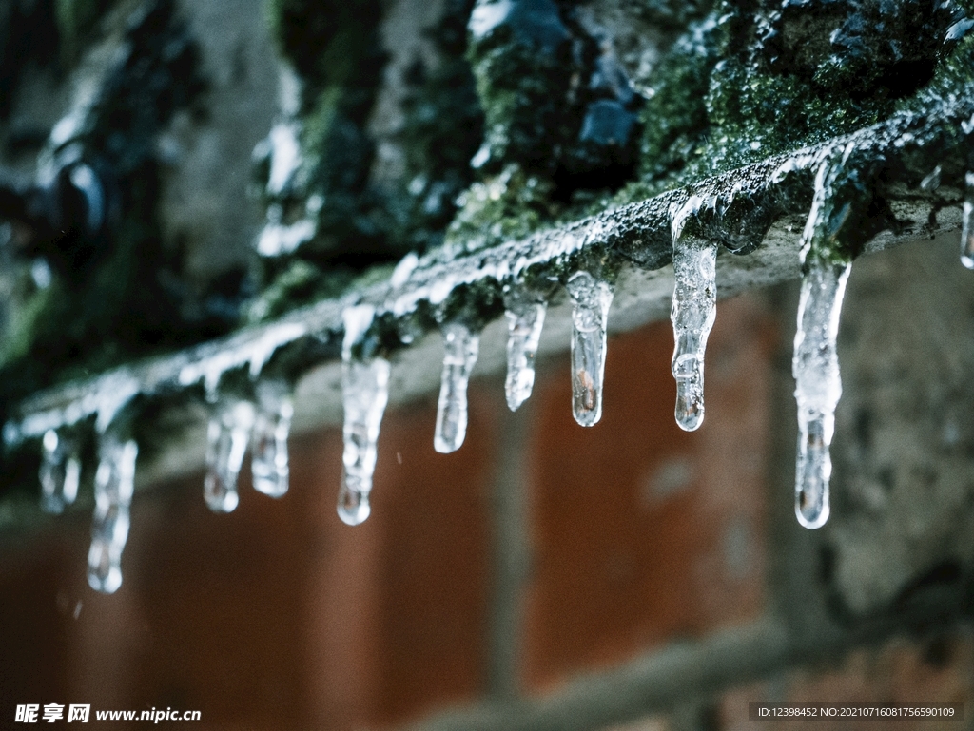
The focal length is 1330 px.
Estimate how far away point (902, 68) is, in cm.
35.7
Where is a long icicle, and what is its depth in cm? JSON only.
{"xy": [818, 351], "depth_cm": 36.4}
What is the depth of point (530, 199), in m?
0.438
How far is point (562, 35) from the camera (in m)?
0.443
